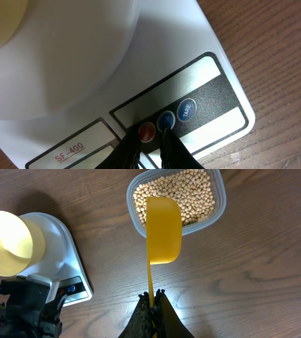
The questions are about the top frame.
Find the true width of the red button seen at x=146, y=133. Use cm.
1.0 centimeters.

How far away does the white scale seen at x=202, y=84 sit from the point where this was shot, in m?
0.087 meters.

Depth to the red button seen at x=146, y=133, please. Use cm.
9.5 centimeters.

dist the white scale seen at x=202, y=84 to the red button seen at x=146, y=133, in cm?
4.5 centimeters.

